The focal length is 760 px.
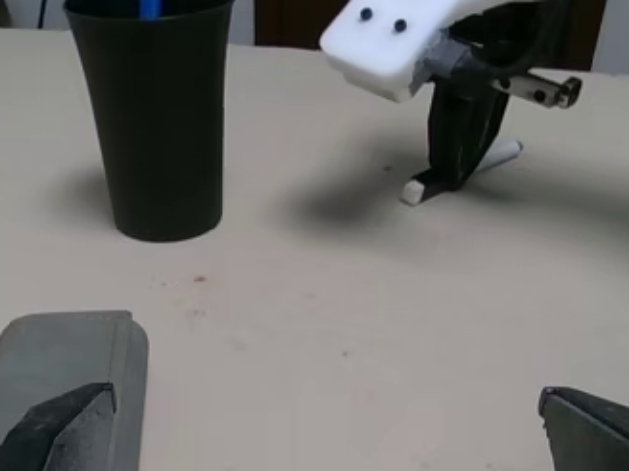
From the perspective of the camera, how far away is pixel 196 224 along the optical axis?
15.79 inches

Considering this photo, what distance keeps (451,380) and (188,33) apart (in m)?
0.190

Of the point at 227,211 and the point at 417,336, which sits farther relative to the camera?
the point at 227,211

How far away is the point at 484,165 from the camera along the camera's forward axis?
1.582 feet

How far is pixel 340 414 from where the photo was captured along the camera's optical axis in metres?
0.283

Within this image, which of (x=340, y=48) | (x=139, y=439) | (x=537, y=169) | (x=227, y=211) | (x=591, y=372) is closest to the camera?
(x=139, y=439)

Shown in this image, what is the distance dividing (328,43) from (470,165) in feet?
0.436

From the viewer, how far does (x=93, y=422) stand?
10.6 centimetres

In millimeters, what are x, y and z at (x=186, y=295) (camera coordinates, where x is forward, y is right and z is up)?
(355, -61, -28)

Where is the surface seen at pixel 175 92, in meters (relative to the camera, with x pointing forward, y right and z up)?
(0.359, -0.066, 0.067)

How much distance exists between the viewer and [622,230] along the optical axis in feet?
1.372

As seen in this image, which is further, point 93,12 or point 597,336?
point 93,12

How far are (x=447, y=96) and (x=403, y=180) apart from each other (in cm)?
6.8

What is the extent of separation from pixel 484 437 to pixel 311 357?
7.9 cm

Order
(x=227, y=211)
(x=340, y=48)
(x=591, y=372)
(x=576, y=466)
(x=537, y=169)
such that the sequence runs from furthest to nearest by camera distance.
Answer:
(x=537, y=169), (x=227, y=211), (x=340, y=48), (x=591, y=372), (x=576, y=466)

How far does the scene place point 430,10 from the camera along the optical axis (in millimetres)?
349

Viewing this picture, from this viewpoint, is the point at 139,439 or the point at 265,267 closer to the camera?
the point at 139,439

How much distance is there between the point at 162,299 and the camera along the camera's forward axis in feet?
1.151

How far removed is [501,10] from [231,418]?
235mm

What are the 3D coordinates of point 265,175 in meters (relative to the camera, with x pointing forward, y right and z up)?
(0.481, -0.031, 0.037)

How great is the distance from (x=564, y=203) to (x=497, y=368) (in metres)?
0.168

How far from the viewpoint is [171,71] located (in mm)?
352

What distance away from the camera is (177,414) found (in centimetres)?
28.0
